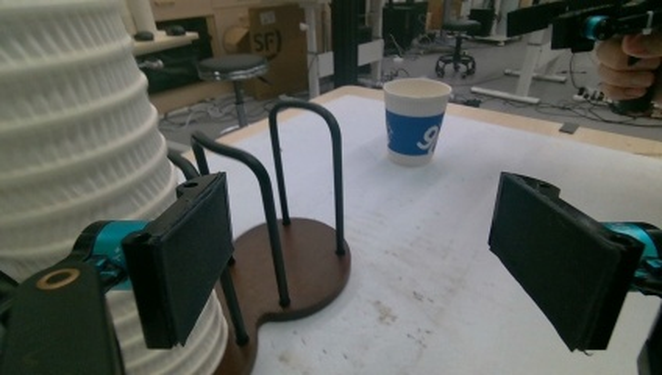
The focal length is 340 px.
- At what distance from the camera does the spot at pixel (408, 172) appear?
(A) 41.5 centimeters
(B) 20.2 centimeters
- A
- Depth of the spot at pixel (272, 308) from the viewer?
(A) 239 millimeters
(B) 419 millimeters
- A
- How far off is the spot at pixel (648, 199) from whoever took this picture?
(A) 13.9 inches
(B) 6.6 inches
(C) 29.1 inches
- A
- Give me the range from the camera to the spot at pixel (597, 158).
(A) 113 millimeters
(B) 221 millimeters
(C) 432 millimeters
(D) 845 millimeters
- C
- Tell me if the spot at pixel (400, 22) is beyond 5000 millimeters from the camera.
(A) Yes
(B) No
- B
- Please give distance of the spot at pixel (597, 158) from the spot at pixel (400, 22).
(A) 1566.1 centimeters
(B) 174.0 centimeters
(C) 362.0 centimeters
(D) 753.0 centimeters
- C
